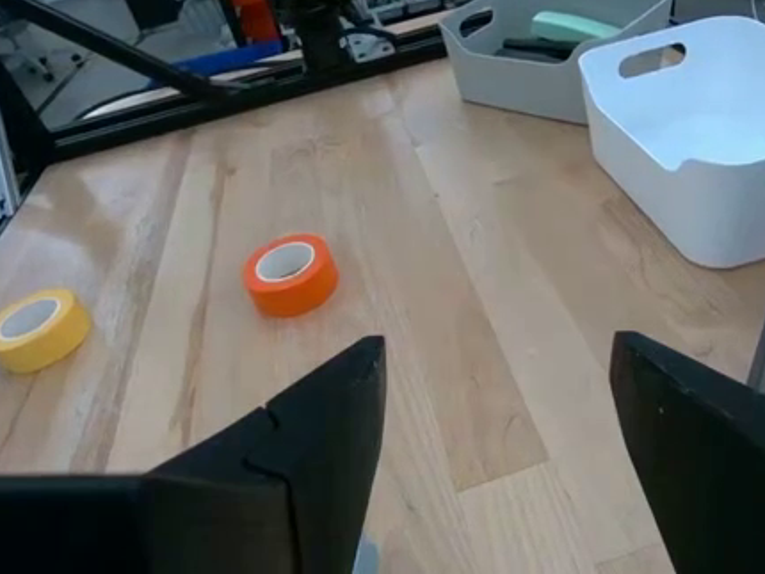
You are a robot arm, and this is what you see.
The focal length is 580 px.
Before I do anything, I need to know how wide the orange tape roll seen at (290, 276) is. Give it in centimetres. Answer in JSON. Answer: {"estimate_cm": 5.9}
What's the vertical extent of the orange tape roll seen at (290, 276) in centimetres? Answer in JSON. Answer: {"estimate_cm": 2.6}
